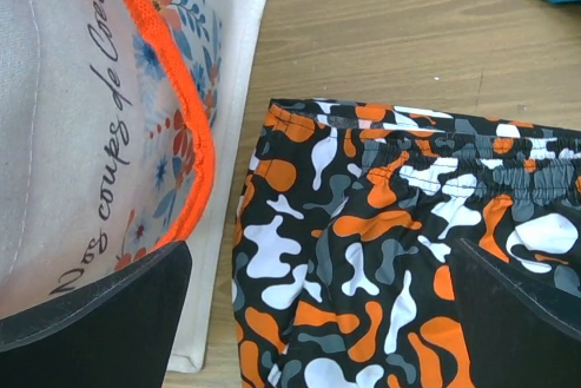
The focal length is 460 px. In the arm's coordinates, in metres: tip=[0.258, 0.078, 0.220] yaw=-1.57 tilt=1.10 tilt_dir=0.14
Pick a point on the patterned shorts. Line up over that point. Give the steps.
Patterned shorts: pixel (362, 191)
Going straight down, the gripper lands at: (397, 272)
Gap right in the image ≈ -0.020 m
Gap up in the image ≈ 0.055 m
Image right, in the arm's axes = (cos(yaw), sin(yaw)) = (cos(-1.57), sin(-1.57)) = (0.001, -1.000)
Image up, in the arm's axes = (-sin(yaw), cos(yaw)) = (1.000, 0.001)
Move = gap right · image right + gap up · image up = -0.020 · (0.001, -1.000) + 0.055 · (1.000, 0.001) = (0.055, 0.020) m
New position = tip + move = (0.258, 0.078) + (0.055, 0.020) = (0.313, 0.098) m
Length of the move = √(0.055² + 0.020²) = 0.059 m
Already lined up (within 0.02 m)? 0.059 ≥ 0.02, so no
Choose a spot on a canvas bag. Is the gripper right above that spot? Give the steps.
Canvas bag: pixel (116, 26)
Going straight down, the gripper lands at: (397, 272)
Gap right in the image ≈ -0.110 m
Gap up in the image ≈ 0.114 m
Image right, in the arm's axes = (cos(yaw), sin(yaw)) = (cos(-1.57), sin(-1.57)) = (0.001, -1.000)
Image up, in the arm's axes = (-sin(yaw), cos(yaw)) = (1.000, 0.001)
Move = gap right · image right + gap up · image up = -0.110 · (0.001, -1.000) + 0.114 · (1.000, 0.001) = (0.114, 0.110) m
New position = tip + move = (0.258, 0.078) + (0.114, 0.110) = (0.372, 0.188) m
Length of the move = √(0.114² + 0.110²) = 0.158 m
Lined up (within 0.02 m)? 0.158 ≥ 0.02, so no
